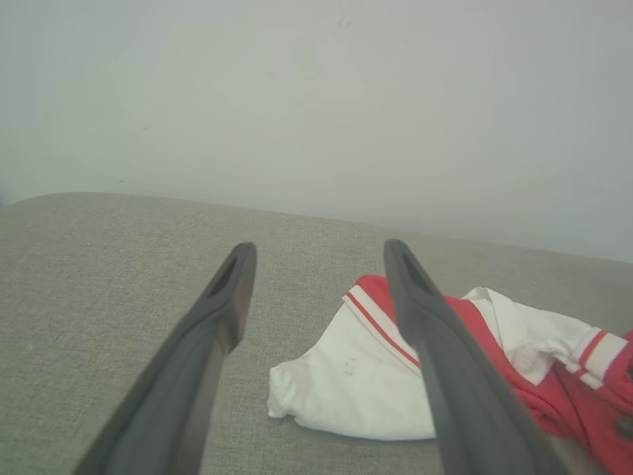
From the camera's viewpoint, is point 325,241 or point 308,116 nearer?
point 325,241

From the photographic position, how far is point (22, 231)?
336 mm

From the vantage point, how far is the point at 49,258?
0.989ft

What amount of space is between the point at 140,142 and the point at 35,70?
0.193 m

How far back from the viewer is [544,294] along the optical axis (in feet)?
1.127

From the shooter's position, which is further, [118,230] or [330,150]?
[330,150]

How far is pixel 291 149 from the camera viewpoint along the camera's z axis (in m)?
0.576

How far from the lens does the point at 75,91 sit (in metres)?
0.541

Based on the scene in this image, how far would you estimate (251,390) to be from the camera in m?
0.212

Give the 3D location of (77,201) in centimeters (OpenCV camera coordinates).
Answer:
(-30.2, -4.6, 41.6)

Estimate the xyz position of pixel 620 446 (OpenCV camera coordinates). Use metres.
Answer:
(0.177, 0.123, 0.172)

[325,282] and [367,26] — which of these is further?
[367,26]

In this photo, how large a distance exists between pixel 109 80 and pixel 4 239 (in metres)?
0.334

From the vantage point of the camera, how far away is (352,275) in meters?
0.330

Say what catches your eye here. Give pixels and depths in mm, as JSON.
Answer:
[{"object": "pale wall", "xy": [337, 99], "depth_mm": 533}, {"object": "white sleeve", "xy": [349, 388], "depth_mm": 211}]

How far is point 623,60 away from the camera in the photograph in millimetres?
486

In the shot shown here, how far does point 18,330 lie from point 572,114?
2.575ft

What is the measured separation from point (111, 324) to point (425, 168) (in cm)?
52.9
